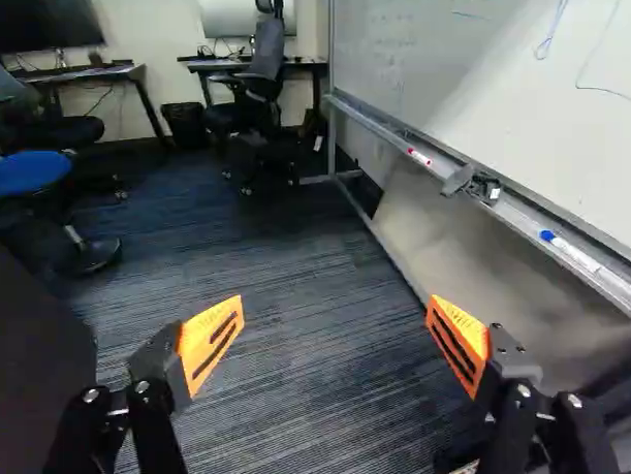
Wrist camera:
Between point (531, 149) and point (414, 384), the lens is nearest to point (531, 149).
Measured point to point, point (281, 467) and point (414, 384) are 534 millimetres apart.
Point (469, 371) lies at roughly 121 millimetres from the camera.
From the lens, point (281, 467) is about 732 millimetres away.
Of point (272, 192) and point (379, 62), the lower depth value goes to point (379, 62).
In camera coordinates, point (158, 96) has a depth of 2539 millimetres.
